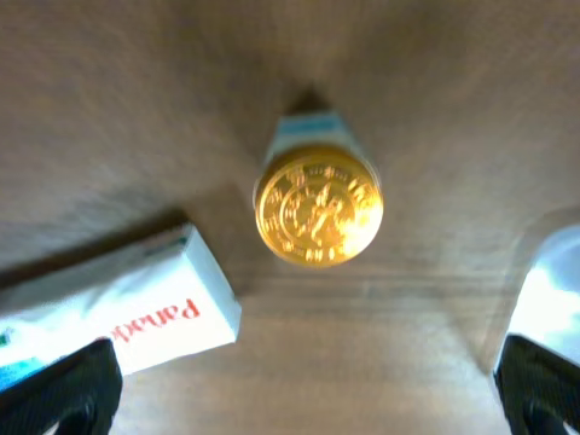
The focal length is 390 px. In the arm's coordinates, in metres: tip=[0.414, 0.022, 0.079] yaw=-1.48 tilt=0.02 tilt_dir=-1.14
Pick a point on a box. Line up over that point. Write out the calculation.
Box: at (146, 296)
Spot straight below the gripper: (307, 276)
Offset right in the image ≈ -0.066 m
Offset up in the image ≈ -0.028 m
Image right, in the arm's axes = (cos(yaw), sin(yaw)) = (cos(-1.48), sin(-1.48)) = (0.091, -0.996)
Image up, in the arm's axes = (-sin(yaw), cos(yaw)) = (0.996, 0.091)
Move = offset right * image right + offset up * image up = -0.066 * (0.091, -0.996) + (-0.028) * (0.996, 0.091) = (-0.034, 0.063) m
Target = tip + move = (0.414, 0.022) + (-0.034, 0.063) = (0.380, 0.085) m
Distance to move = sqrt((-0.034)^2 + 0.063^2) = 0.072 m
Lined up before the move (within 0.02 m)? 0.072 >= 0.02, so no
